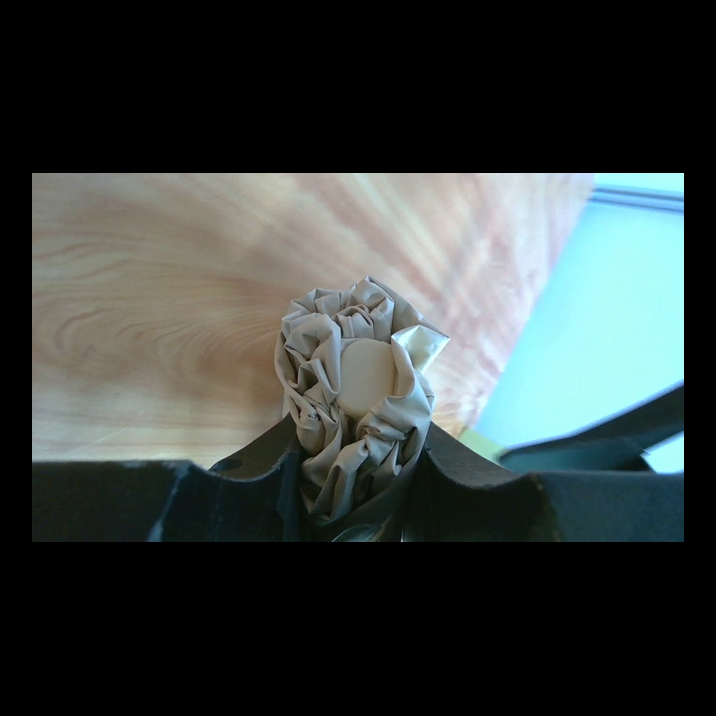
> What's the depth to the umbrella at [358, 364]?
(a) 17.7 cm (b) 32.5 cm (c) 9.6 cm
c
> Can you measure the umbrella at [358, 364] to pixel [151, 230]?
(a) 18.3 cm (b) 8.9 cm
b
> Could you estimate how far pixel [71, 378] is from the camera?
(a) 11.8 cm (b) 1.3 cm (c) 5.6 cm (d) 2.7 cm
a
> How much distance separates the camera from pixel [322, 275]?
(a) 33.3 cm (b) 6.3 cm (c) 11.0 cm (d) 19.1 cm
d
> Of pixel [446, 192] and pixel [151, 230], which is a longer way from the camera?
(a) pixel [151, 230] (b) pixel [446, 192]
b
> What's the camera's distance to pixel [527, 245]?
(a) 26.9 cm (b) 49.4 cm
b
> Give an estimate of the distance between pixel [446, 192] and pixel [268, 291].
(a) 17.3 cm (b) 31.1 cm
a
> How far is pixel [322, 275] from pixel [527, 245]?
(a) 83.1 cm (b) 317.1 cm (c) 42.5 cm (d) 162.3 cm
c
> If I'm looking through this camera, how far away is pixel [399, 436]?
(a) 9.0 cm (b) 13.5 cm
a
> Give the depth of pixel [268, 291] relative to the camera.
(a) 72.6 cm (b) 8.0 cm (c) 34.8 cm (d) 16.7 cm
d
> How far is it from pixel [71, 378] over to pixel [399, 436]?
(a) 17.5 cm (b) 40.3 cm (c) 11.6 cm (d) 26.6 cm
c
